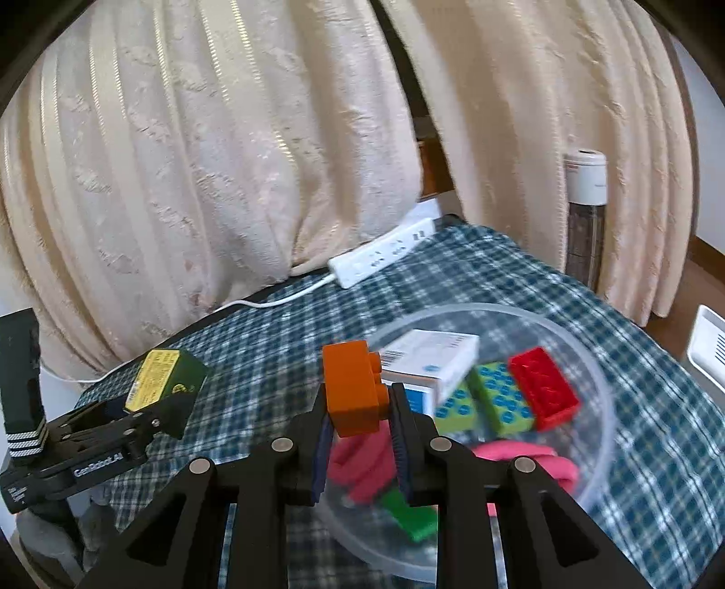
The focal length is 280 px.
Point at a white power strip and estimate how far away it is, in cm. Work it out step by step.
Location: (353, 267)
Opposite edges: (378, 237), (390, 264)
Span in pixels = √((390 - 378)² + (264 - 237)²) = 30 px
Actual span ≈ 4.7 cm
Distance = focal length × actual span / span in pixels = 280 × 4.7 / 30 = 43.9 cm
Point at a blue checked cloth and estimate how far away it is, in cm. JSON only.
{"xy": [235, 416], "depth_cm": 28.3}
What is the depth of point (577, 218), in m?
0.41
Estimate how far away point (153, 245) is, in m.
0.42
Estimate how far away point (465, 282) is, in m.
0.34
